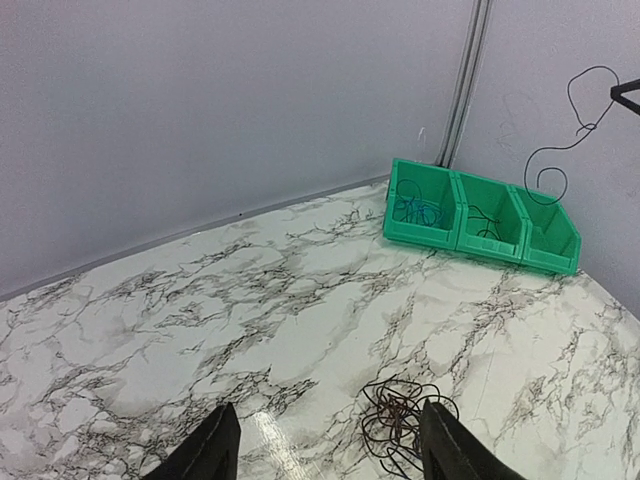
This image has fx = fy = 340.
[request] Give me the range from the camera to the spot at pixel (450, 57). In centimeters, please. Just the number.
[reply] 63.7
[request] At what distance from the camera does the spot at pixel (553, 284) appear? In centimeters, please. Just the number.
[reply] 50.3
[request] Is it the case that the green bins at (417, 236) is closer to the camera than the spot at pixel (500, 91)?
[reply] yes
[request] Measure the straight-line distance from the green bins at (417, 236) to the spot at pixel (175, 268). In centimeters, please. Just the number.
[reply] 37.6
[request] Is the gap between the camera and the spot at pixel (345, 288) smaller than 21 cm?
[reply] no
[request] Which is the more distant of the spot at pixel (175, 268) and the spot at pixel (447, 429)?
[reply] spot at pixel (175, 268)
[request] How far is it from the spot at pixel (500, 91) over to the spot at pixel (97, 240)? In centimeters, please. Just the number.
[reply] 85.6
